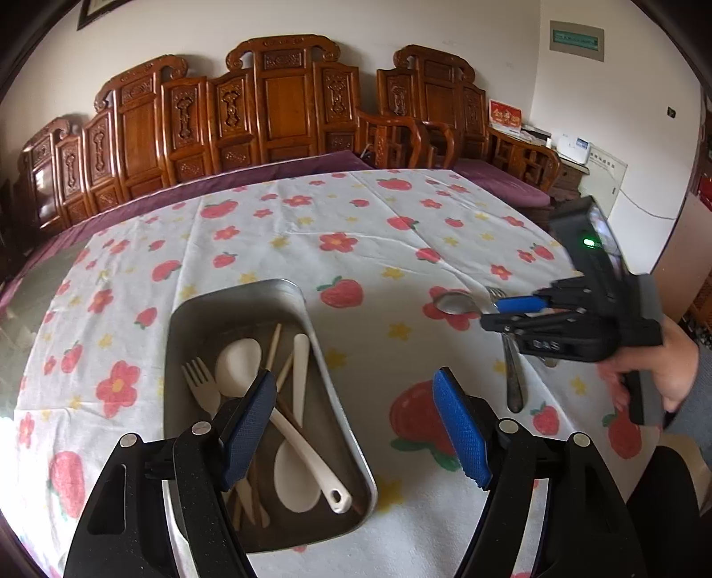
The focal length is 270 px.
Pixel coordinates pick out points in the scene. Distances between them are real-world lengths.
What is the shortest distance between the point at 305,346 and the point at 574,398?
28.4 centimetres

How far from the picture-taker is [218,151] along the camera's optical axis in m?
0.954

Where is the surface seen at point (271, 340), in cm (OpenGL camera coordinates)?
(-8.0, -3.6, -25.1)

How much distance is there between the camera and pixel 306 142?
1.069m

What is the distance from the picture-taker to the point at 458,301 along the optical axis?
0.304 metres

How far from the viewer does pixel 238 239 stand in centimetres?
38.6

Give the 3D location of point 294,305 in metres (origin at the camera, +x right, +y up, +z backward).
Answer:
(-0.056, -0.003, -0.248)

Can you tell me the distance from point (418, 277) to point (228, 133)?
111.5 centimetres

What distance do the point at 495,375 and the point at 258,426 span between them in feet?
0.742

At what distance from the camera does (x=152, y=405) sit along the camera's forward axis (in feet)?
0.622

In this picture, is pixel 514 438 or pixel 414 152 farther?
pixel 414 152

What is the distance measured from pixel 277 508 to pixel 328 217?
40.7cm

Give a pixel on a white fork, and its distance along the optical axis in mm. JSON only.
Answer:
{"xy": [202, 384], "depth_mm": 201}

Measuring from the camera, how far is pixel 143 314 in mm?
268

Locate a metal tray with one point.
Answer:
(327, 391)

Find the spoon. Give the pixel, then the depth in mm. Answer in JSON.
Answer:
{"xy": [454, 303], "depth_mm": 302}

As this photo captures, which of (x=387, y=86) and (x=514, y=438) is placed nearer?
(x=514, y=438)

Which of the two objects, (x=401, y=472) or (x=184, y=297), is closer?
(x=401, y=472)

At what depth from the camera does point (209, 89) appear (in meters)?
0.785

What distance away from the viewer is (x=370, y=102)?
3.586 ft
